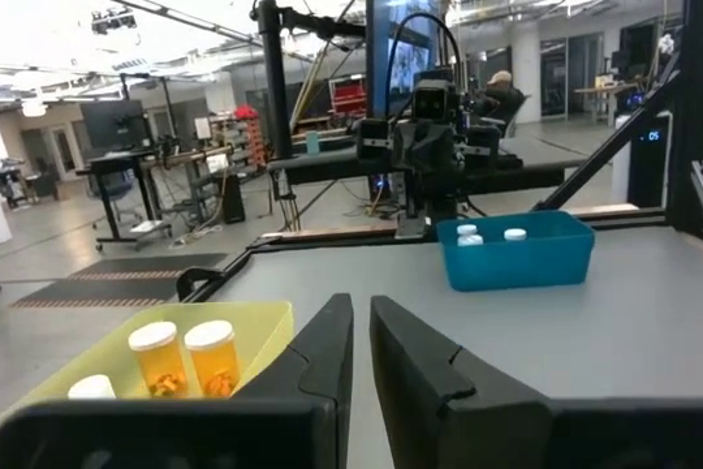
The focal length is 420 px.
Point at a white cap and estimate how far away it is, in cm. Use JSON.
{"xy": [211, 334], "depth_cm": 43.4}
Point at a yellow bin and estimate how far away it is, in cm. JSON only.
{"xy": [261, 319], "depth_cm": 48.9}
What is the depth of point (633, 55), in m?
3.840
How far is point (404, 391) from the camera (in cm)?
7.4
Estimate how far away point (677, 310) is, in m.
0.481
